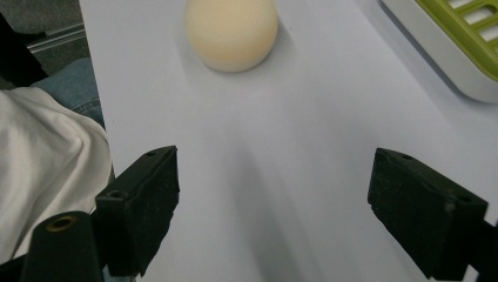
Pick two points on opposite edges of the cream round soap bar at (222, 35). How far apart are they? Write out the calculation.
Actual span ≈ 6.0 cm
Edge pixels: (187, 35), (275, 35)
Span in pixels = 275 - 187 = 88 px
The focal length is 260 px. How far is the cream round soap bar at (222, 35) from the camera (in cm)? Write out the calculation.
Distance = focal length * actual span / span in pixels = 260 * 6.0 / 88 = 17.7 cm
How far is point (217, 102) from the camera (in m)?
0.187
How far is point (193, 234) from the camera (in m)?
0.156
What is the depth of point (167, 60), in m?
0.204
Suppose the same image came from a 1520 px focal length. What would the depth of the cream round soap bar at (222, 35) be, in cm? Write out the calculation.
Distance = focal length * actual span / span in pixels = 1520 * 6.0 / 88 = 103.6 cm
